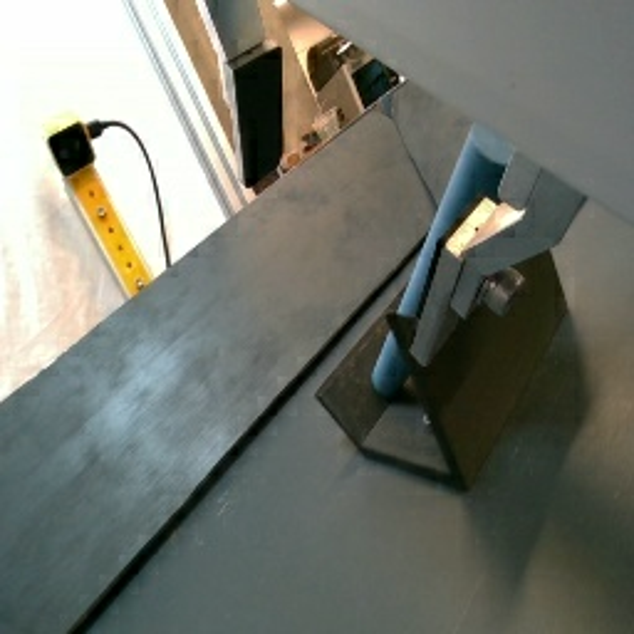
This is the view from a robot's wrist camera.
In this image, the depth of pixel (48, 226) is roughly 49 centimeters.
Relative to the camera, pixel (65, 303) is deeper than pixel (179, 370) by 9 centimeters.
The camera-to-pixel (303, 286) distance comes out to 45 centimeters.
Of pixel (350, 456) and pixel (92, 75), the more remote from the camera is pixel (92, 75).
